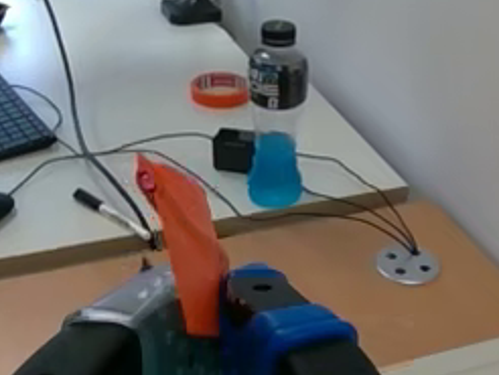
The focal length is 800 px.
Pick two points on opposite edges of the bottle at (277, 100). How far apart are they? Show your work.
True span ≈ 23.0 cm
Opposite edges: (276, 207), (279, 21)
Span in pixels = √((279 − 276)² + (207 − 21)²) = 186 px
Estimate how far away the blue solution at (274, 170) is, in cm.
99.2
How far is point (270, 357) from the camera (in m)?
0.10
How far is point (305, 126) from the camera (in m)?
1.17
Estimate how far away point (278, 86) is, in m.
0.90
